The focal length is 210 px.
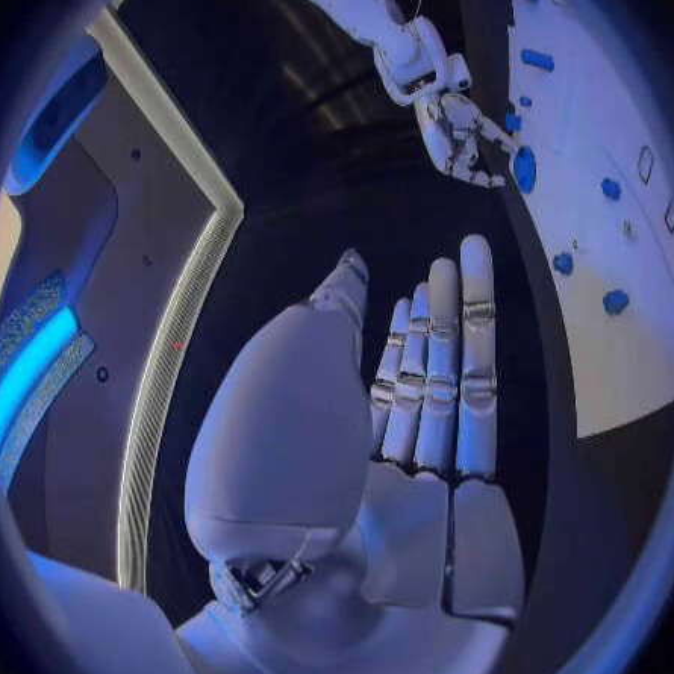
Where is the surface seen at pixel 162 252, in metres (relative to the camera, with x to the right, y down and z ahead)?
(-1.188, -0.466, 1.072)

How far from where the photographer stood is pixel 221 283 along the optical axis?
4.221ft

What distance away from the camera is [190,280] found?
4.064ft

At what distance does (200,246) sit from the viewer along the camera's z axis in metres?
1.290

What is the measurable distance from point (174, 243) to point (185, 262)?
141mm

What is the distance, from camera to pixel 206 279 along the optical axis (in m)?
1.339

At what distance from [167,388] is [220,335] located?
552 mm

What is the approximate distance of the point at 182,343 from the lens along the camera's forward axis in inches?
47.51

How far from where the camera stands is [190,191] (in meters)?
1.188

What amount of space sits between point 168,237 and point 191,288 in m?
0.346

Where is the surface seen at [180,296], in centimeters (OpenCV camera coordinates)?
(-108.4, -23.0, 119.1)

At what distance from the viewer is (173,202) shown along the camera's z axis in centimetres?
109.4

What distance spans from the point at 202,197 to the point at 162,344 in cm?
93.1

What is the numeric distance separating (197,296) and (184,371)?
17.37 inches

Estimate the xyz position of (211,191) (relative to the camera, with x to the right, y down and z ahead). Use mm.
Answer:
(-1006, -932, 1324)

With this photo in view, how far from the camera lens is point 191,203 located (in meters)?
1.211

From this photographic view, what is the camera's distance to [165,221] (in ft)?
3.499
